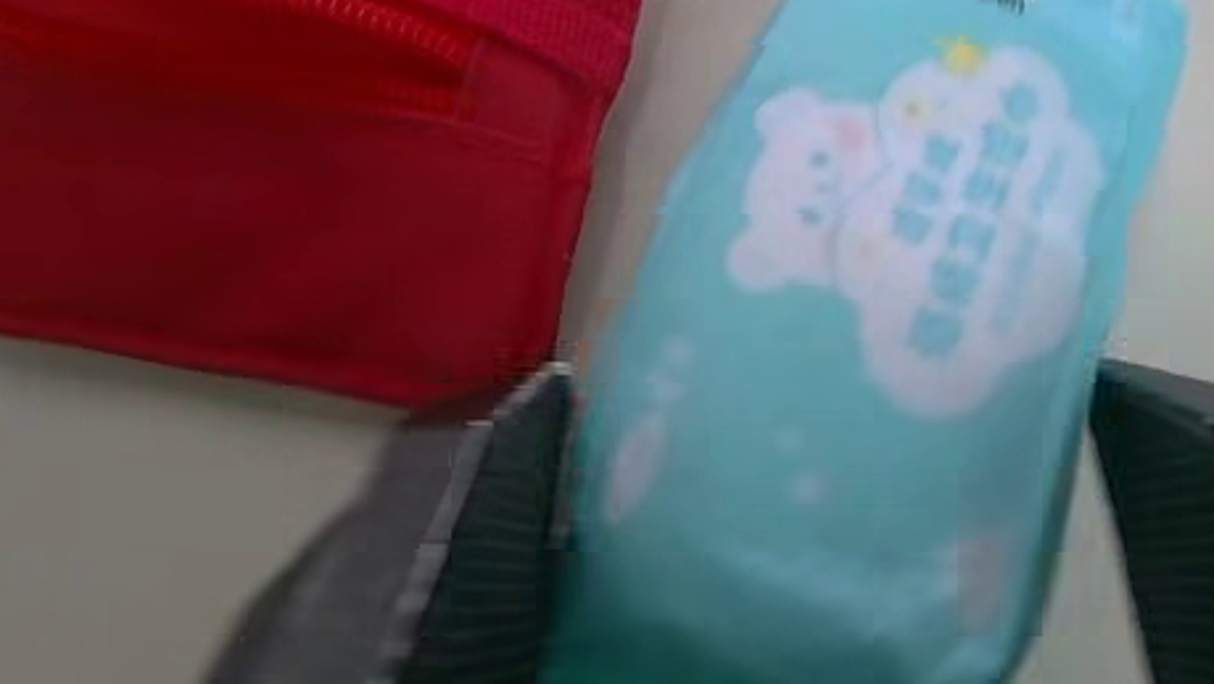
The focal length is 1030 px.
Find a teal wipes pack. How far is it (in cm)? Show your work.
Position in the image: (843, 373)
Opposite edges: (625, 310), (1080, 425)
Size in pixels = sqrt((1080 - 625)^2 + (425 - 310)^2) = 469 px
Real size: about 4.3 cm
Distance from the camera = focal length * real size / size in pixels = 1030 * 4.3 / 469 = 9.4 cm
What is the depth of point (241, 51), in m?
0.117
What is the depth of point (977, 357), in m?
0.091
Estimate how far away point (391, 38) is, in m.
0.115
